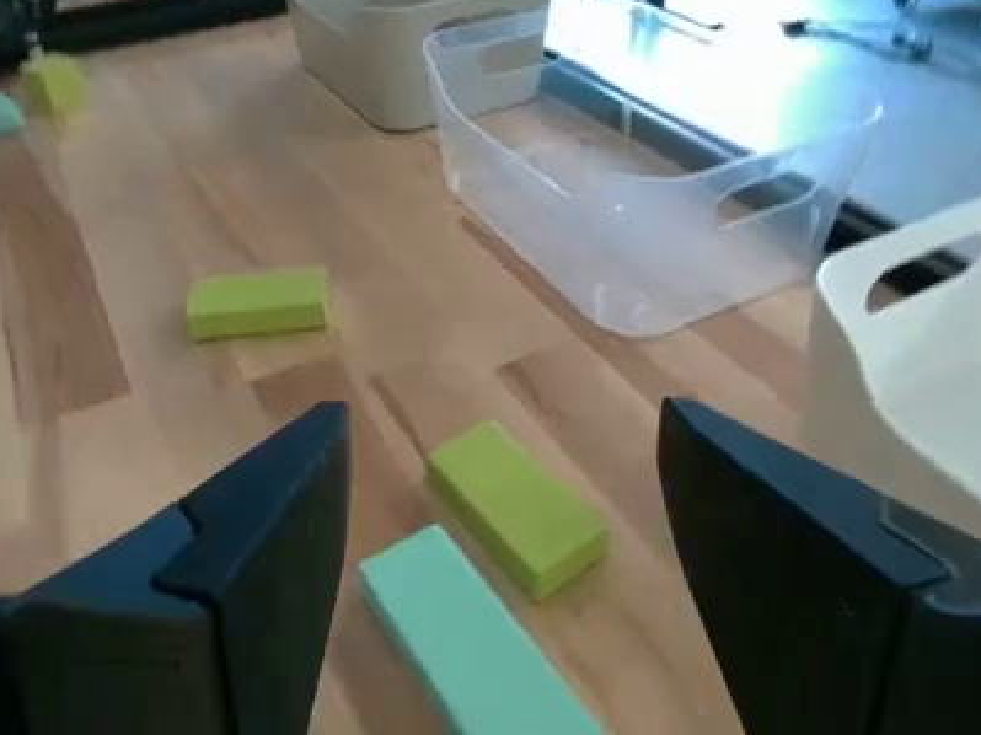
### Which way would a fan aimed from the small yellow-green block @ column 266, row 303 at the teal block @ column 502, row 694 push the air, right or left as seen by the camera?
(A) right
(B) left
A

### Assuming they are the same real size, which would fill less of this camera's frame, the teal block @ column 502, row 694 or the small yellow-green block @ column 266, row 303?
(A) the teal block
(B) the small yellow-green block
B

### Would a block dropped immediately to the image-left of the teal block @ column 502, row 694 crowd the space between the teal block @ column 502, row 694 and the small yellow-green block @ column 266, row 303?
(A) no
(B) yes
B

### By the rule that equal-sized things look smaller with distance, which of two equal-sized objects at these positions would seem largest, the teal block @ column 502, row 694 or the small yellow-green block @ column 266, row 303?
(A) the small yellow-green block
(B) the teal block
B

